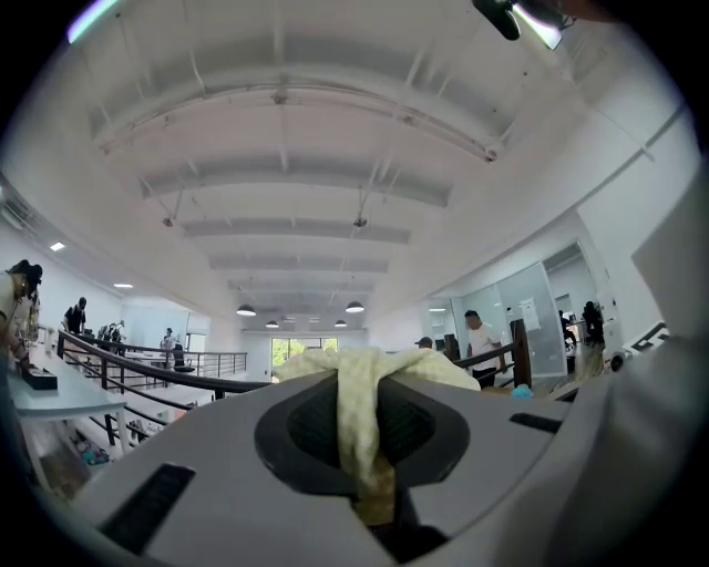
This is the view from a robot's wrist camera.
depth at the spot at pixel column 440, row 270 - 321.7 cm.
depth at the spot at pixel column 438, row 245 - 324.5 cm.
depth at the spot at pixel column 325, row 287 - 571.2 cm.
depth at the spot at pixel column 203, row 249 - 350.6 cm.
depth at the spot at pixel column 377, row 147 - 198.0 cm.
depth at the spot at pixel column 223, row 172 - 196.3 cm.
